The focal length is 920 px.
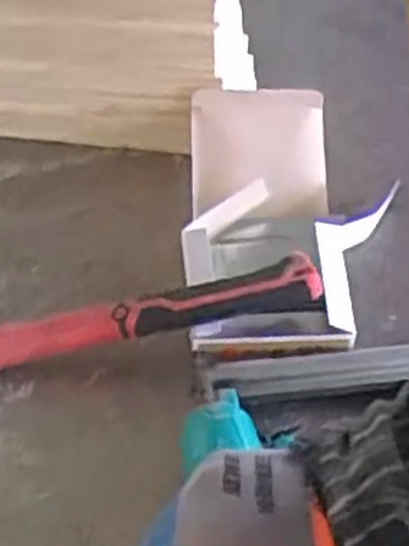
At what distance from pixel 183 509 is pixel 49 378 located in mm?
313

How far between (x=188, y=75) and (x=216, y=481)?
0.490 metres

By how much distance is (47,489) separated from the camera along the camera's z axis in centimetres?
65.5

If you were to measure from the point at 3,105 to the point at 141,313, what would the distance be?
32.6 cm

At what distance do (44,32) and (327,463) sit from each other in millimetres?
546

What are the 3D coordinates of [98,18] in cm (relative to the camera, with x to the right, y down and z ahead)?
(-9.3, -22.2, 80.6)

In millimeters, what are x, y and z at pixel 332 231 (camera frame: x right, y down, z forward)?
(106, -35, 768)

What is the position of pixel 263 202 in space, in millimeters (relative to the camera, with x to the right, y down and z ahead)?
(50, -60, 783)

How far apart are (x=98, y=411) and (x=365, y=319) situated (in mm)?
224

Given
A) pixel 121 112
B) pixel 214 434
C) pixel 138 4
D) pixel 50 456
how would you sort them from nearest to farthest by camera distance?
pixel 214 434
pixel 50 456
pixel 138 4
pixel 121 112

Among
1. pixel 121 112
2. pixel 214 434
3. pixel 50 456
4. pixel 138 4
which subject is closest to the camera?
pixel 214 434

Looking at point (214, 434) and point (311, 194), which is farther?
point (311, 194)

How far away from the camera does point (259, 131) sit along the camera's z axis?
825mm

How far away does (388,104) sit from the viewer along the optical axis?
3.034 feet

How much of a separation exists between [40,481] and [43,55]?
0.400 meters

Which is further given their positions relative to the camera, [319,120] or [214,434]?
[319,120]

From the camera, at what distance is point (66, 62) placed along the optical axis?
849mm

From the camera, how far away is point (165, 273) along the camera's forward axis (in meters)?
0.756

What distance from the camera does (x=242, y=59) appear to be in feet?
3.086

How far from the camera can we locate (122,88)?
2.804ft

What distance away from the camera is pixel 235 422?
0.619 metres

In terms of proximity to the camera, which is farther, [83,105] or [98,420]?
[83,105]

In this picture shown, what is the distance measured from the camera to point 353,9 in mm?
1036
